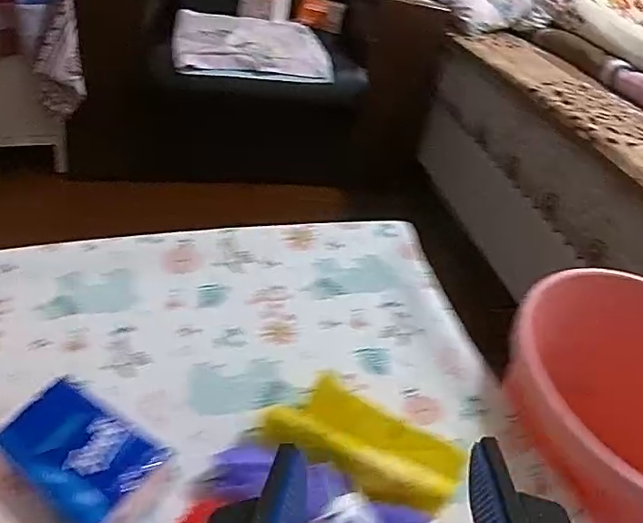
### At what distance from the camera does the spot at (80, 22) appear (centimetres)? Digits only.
112.5

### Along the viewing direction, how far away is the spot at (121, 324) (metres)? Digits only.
0.318

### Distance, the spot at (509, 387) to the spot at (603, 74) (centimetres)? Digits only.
108.0

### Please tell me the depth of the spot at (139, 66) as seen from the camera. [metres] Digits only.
1.210

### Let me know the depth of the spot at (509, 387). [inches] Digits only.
12.2

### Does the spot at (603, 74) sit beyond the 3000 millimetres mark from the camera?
no

